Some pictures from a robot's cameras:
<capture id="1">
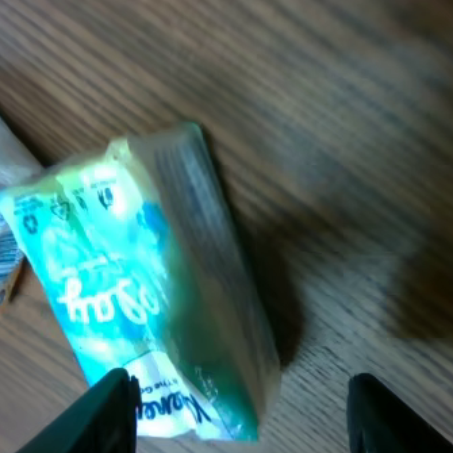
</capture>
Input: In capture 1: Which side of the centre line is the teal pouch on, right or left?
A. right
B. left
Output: B
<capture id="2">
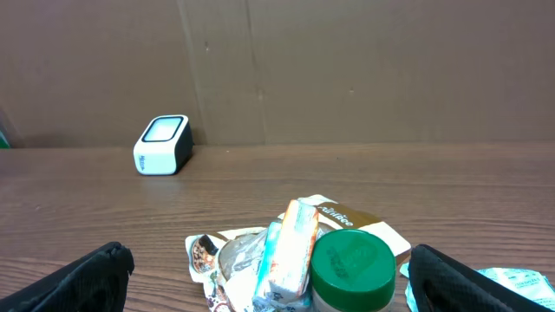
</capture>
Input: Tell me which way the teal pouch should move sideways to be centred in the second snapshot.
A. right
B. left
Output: B
